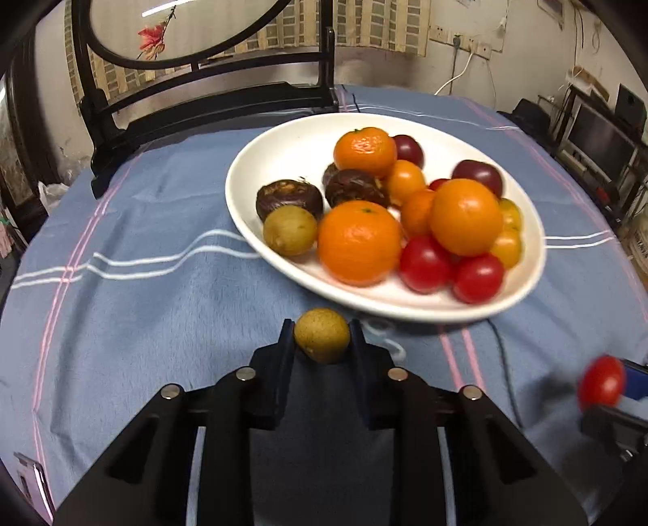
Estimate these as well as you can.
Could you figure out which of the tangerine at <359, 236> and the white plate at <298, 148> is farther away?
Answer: white plate
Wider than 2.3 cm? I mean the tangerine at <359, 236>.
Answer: yep
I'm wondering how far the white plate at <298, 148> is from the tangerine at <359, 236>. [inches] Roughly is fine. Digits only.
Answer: 6
